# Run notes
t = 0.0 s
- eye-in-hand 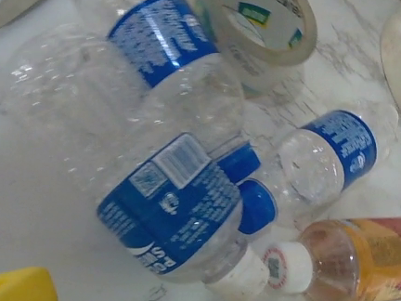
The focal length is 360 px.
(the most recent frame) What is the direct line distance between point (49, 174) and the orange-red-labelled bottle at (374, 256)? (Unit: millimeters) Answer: I get 195 millimetres.
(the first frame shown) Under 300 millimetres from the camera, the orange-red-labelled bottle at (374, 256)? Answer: Yes
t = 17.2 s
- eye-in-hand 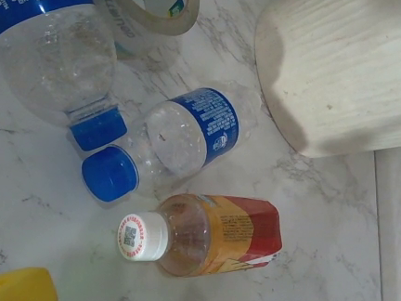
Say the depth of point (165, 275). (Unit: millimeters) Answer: 271 millimetres from the camera.
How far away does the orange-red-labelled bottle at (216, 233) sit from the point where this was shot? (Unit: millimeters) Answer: It's about 236 millimetres away.
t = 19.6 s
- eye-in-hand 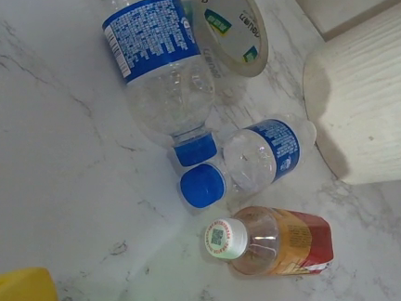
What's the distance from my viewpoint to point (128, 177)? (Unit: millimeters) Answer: Around 261 millimetres.
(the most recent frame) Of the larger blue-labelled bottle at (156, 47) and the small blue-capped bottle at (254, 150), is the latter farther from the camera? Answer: Yes
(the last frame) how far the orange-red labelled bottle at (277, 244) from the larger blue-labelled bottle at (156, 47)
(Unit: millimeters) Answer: They're about 166 millimetres apart.
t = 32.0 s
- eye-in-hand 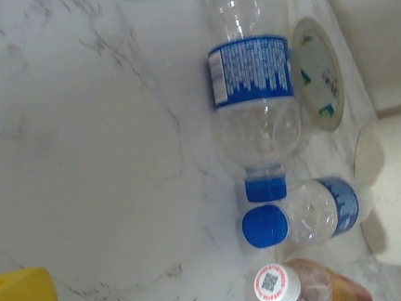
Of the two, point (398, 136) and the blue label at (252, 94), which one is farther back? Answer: I'd go with point (398, 136).
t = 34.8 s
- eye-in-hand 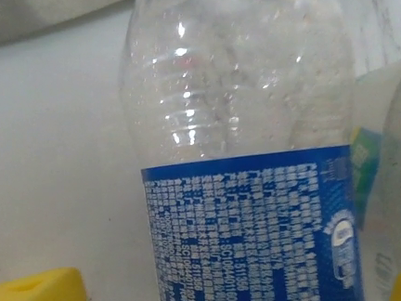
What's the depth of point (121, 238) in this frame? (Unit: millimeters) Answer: Its depth is about 117 millimetres.
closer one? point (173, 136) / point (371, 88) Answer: Should be point (173, 136).
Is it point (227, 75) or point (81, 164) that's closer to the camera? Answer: Going with point (227, 75).
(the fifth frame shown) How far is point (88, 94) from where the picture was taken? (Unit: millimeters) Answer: Somewhere near 119 millimetres.
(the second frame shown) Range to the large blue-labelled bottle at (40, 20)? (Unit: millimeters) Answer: Depth: 185 millimetres.
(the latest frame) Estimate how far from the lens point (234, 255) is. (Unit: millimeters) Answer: 74 millimetres, roughly.
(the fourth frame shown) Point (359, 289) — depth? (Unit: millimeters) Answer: Roughly 296 millimetres from the viewpoint.
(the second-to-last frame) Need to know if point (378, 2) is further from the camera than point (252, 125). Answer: Yes
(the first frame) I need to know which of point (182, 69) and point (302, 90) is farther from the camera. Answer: It would be point (302, 90).
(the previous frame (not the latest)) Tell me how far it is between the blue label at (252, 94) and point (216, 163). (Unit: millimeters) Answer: Around 60 millimetres.
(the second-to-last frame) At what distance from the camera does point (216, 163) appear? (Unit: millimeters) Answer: The camera is 270 millimetres from point (216, 163).
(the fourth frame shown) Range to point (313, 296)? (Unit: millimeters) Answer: About 252 millimetres from the camera.
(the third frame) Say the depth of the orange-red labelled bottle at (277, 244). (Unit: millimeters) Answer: About 273 millimetres from the camera.
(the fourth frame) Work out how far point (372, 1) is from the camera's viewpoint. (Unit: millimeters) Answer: Maybe 477 millimetres.
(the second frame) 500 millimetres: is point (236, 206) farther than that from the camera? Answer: No
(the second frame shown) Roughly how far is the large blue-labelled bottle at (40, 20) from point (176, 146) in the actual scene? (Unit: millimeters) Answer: That's roughly 99 millimetres.
